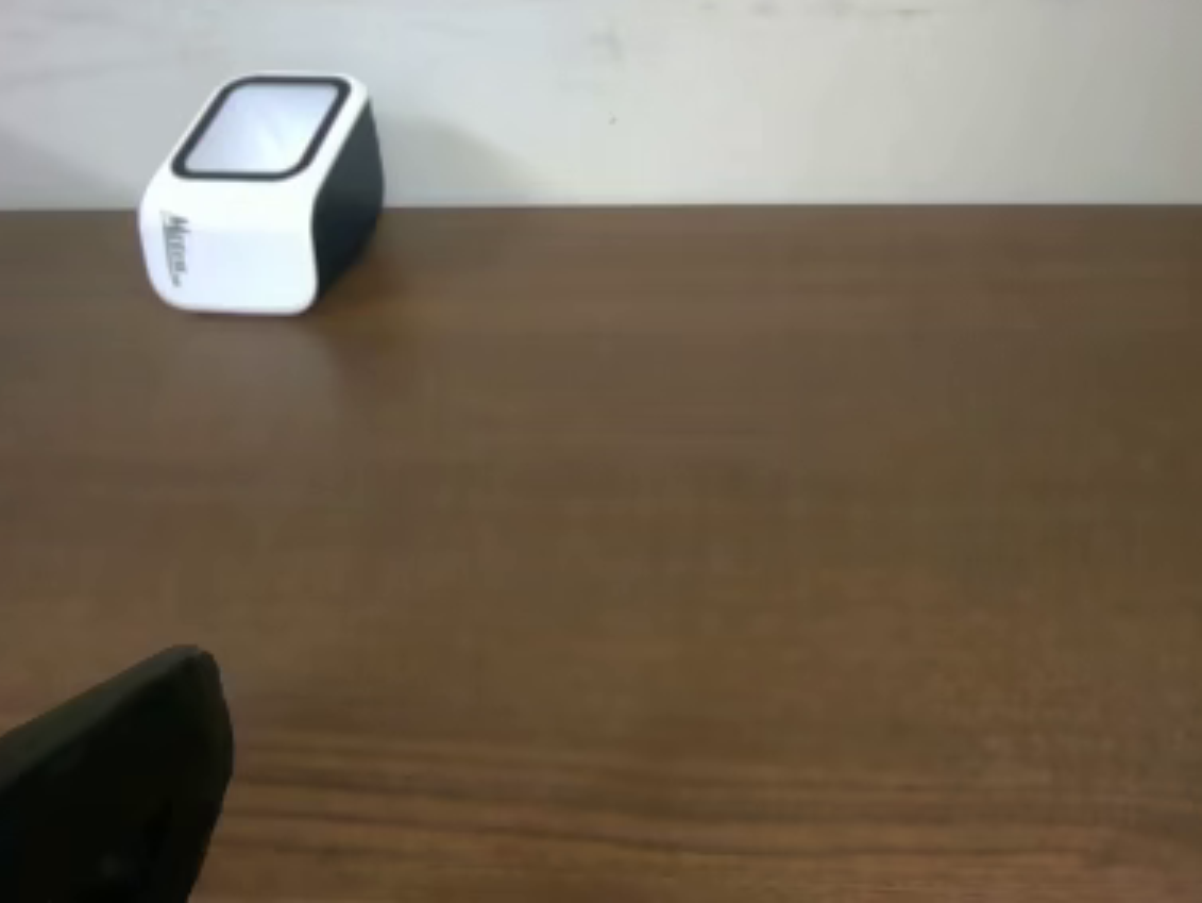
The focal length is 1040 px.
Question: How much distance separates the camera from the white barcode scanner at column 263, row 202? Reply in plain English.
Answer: The white barcode scanner at column 263, row 202 is at a depth of 49.6 cm.

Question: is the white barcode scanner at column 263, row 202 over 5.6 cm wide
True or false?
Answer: true

